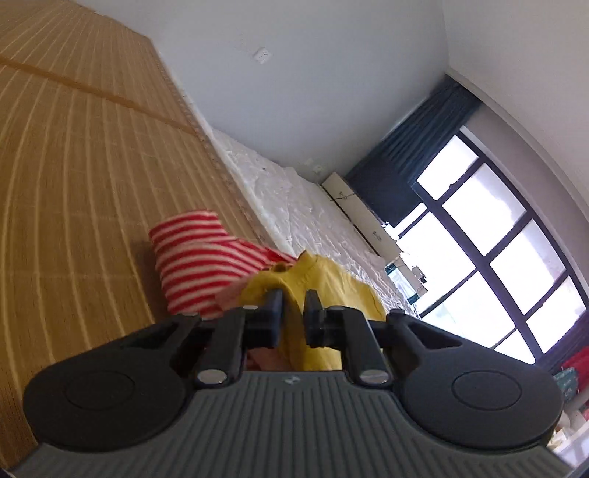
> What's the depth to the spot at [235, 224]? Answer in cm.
around 40 cm
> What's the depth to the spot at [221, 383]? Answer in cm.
around 6 cm
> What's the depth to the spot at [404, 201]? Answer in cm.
around 285 cm
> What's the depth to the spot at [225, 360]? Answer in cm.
around 6 cm
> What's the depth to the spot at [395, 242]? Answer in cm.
around 259 cm
